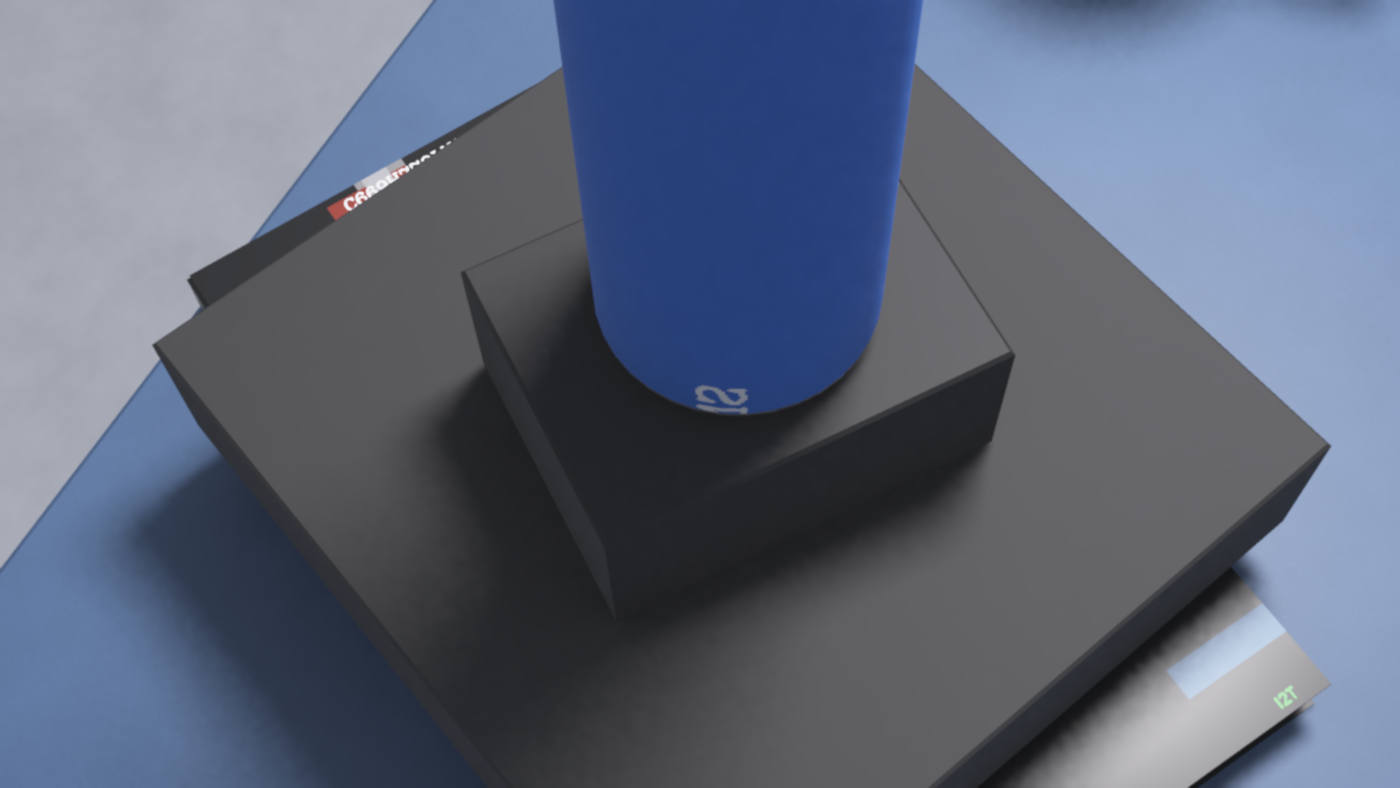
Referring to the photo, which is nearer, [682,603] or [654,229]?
[654,229]

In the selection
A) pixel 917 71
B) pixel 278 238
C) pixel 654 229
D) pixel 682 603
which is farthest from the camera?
pixel 278 238

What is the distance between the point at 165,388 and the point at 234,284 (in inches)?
1.19

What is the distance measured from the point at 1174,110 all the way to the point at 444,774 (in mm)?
243

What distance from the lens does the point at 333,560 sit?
0.382 meters

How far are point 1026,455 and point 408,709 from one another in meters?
0.145

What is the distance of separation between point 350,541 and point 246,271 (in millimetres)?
102

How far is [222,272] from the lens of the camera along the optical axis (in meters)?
0.459

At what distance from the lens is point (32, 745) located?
423mm

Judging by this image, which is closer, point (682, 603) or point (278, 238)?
point (682, 603)

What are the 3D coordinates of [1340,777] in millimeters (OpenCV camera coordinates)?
(136, 81, 415)

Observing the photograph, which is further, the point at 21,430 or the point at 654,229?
the point at 21,430

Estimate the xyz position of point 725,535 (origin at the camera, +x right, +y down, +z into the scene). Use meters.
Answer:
(0.005, 0.026, 0.364)

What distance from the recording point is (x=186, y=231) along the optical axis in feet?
4.235

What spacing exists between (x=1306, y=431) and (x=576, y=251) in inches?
5.92

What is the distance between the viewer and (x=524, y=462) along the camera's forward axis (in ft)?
1.282

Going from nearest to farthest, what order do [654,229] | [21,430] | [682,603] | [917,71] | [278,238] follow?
[654,229], [682,603], [917,71], [278,238], [21,430]

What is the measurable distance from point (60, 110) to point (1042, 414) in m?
1.087

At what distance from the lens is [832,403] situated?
35.2 centimetres

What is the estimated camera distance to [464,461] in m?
0.391

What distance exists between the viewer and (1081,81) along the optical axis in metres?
0.496

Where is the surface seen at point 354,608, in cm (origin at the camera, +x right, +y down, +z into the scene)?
(-7.0, 4.4, 39.7)

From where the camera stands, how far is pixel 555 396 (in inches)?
13.93
